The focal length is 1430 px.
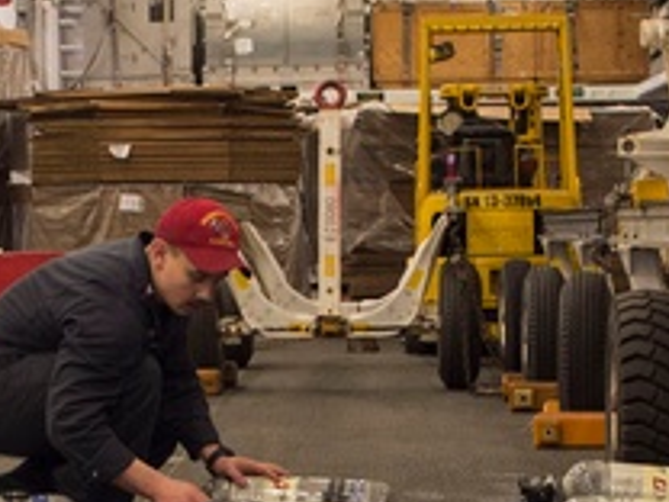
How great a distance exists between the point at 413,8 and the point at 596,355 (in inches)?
444

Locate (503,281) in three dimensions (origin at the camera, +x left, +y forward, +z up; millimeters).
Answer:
(-1208, 10425, -214)

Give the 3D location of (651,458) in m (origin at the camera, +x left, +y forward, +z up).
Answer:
(-1.28, 5.95, -0.84)

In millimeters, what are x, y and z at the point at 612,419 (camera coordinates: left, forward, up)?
(-1170, 6179, -709)

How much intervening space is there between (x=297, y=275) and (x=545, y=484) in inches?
398

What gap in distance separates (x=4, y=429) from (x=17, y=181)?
26.6 feet

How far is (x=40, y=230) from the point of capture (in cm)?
1214

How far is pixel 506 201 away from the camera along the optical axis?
10.7 meters

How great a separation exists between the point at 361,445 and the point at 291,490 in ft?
9.45

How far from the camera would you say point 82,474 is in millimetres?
5307

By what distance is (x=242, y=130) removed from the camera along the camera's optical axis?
11917mm

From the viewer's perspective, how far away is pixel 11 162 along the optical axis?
13.3 m

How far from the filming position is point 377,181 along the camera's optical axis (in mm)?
16234

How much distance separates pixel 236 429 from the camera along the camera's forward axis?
337 inches

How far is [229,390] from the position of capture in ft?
34.4

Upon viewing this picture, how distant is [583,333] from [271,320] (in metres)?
3.76

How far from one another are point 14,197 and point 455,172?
15.2ft

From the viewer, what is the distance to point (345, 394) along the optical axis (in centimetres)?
1023
